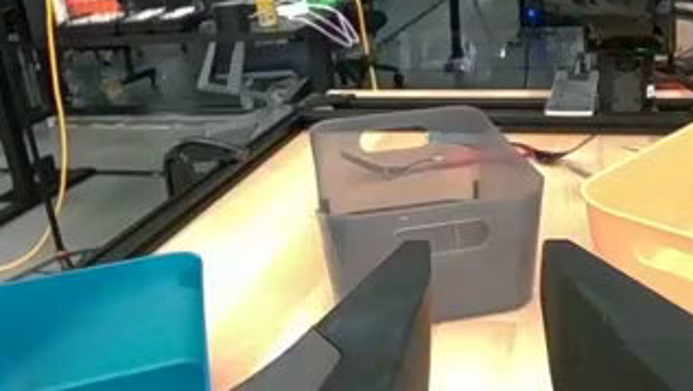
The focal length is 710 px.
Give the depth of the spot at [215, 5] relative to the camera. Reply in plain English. Approximately 2.24 m.
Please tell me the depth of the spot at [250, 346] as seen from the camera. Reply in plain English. 0.44 m or so.
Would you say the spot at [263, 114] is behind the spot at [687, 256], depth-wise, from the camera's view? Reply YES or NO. YES
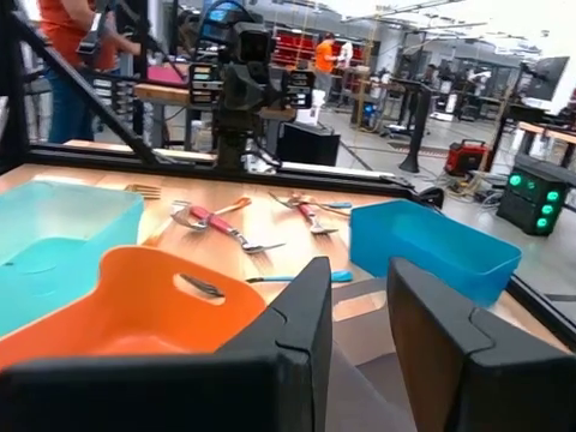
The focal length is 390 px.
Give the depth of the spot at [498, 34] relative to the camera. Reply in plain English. Approximately 4.34 m.
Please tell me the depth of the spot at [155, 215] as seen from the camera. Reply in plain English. 0.57 m or so.
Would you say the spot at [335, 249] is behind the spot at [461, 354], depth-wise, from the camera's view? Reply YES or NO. YES
